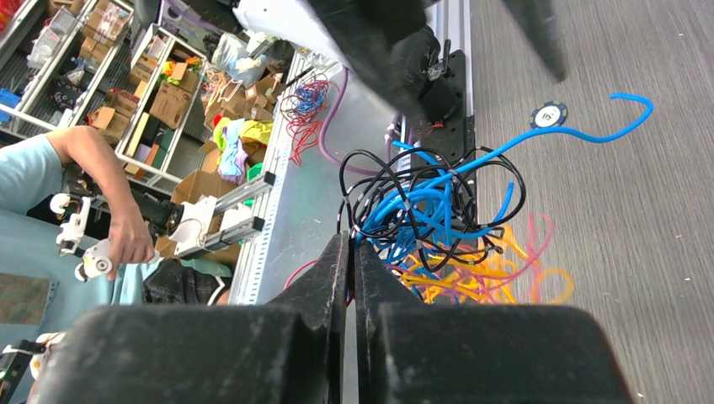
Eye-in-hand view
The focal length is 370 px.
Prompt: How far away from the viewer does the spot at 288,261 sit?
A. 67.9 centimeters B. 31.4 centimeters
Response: A.

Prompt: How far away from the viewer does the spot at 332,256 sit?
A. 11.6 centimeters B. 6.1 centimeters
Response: A.

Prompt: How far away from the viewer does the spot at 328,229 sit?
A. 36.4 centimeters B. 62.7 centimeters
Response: B.

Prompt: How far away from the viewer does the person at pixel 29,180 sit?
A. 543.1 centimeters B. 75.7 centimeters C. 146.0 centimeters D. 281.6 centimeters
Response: B.

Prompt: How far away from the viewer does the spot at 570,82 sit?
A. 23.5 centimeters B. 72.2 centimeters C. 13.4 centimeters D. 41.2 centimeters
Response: D.

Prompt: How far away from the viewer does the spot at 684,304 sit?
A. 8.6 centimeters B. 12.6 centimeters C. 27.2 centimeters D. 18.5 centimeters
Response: C.

